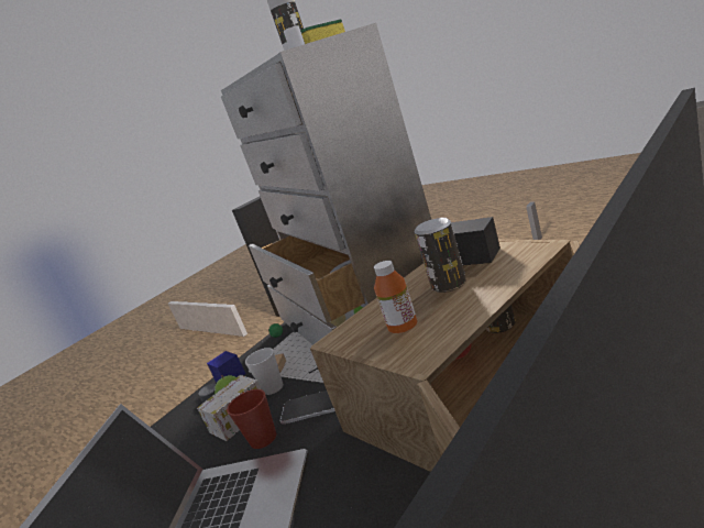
From the viewpoint of this photo, the box at column 476, row 240 is 952 mm away.
The depth of the bottle at column 394, row 298 is 802 mm.
The straight-line distance between the cup at column 254, row 419 and the bottle at column 394, row 298 is 370 mm.
The estimated depth of the cube at column 226, row 365 from the camera is 1235 mm.
Looking at the point at column 226, row 359 and the point at column 306, row 48, the camera sits closer to the point at column 306, row 48.
The segment joining the point at column 287, row 11 and the cube at column 226, row 365 has a length of 838 mm.
Relative to the camera, the point at column 262, row 343 is deeper than the cup at column 254, row 419 by 466 mm.
The camera is separated from the point at column 296, row 11 by 1136 mm.
